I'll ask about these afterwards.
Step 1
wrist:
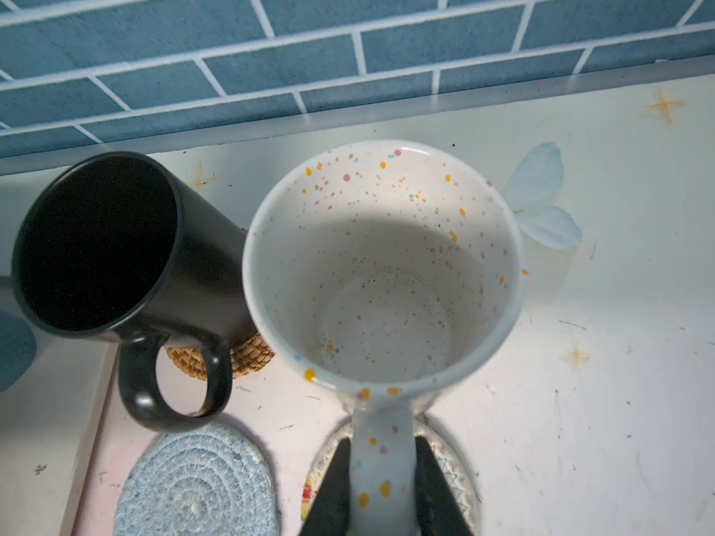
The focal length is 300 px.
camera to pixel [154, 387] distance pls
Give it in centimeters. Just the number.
13.8

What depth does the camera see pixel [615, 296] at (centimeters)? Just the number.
18.9

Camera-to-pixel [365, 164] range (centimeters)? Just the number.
12.3

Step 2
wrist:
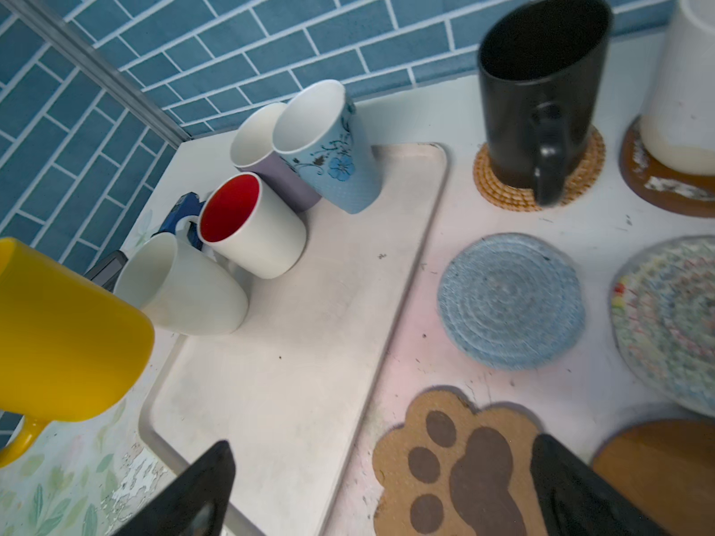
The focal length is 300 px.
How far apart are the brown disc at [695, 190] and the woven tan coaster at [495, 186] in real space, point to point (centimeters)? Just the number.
13.5

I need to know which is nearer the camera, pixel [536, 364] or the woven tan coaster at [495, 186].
pixel [536, 364]

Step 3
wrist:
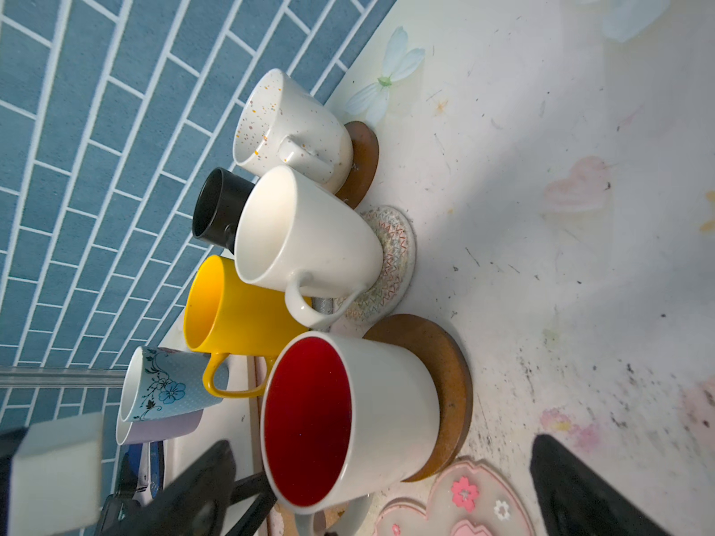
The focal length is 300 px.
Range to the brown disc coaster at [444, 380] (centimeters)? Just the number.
19.6

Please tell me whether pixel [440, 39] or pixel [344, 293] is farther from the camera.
pixel [440, 39]

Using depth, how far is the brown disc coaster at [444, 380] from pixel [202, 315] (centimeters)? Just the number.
24.2

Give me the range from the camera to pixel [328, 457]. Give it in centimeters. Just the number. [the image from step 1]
18.6

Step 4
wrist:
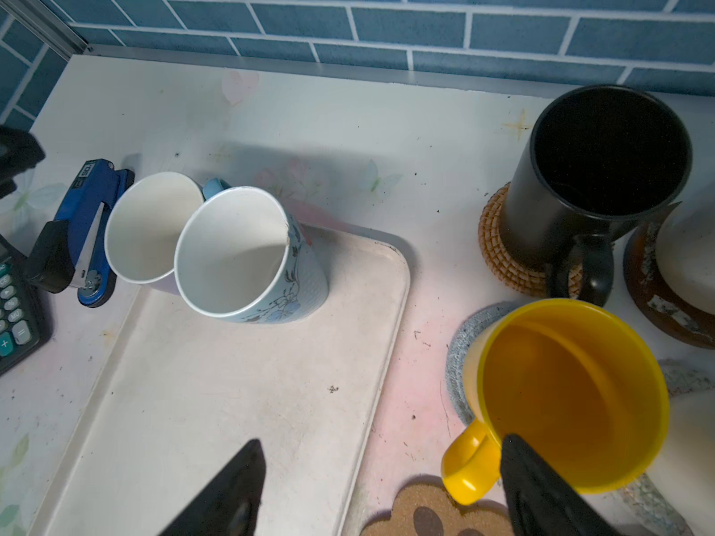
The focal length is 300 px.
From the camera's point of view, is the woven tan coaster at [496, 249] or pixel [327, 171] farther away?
pixel [327, 171]

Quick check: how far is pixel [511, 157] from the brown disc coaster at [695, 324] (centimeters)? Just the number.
18.7

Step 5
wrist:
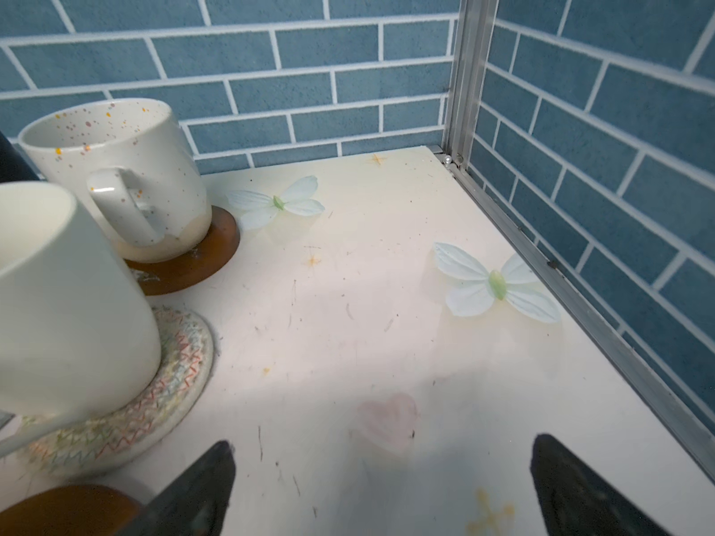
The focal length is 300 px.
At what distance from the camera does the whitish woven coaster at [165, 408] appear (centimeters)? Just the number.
18.4

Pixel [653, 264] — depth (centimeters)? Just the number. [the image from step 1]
19.1

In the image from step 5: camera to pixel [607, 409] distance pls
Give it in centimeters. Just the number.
17.0

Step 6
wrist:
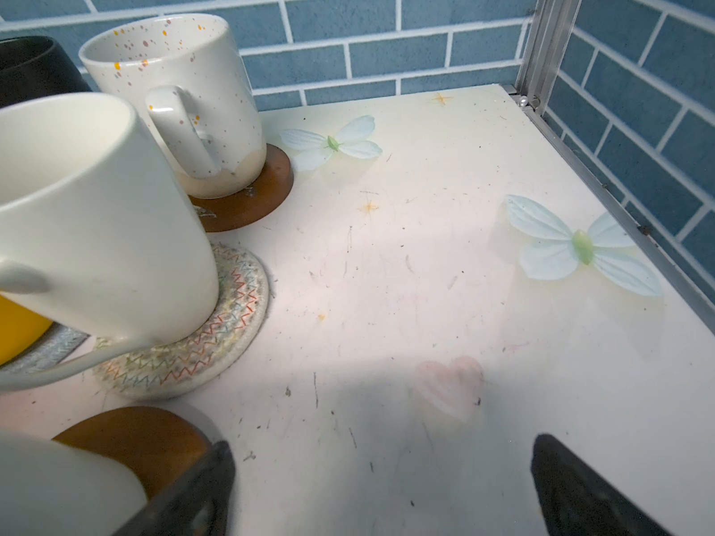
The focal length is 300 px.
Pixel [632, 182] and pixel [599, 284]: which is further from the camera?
pixel [632, 182]

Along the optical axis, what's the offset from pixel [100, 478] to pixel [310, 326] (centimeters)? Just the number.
7.7

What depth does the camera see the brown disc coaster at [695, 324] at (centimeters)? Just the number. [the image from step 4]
19.8

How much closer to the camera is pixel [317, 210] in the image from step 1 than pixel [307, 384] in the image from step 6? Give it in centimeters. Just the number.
4.0

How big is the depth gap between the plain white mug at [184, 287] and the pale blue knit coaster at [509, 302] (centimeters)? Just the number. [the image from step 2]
6.4

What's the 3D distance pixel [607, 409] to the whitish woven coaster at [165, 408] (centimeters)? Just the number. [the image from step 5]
26.6

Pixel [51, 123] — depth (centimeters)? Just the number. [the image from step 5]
23.9

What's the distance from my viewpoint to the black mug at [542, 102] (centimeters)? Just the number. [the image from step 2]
19.1

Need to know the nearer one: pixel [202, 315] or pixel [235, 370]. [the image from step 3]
pixel [202, 315]

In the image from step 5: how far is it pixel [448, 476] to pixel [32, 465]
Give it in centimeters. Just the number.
22.2

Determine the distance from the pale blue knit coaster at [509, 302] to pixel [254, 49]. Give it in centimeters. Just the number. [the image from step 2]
50.2

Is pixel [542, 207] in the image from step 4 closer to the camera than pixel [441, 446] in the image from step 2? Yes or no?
Yes

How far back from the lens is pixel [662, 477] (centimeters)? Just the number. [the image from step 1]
15.7

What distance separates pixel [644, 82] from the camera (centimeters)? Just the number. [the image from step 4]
28.1

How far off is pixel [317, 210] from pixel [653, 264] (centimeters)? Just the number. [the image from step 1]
22.7

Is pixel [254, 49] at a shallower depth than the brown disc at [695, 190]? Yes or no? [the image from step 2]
No

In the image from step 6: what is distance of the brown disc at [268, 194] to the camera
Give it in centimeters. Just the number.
26.2

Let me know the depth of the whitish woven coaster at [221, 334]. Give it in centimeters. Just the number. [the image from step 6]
18.6

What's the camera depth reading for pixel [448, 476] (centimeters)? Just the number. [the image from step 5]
15.4

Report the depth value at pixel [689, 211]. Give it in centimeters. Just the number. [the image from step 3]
13.9

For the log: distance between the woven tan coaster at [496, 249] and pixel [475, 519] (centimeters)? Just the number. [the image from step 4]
19.5

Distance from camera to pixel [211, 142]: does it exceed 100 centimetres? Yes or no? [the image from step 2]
No

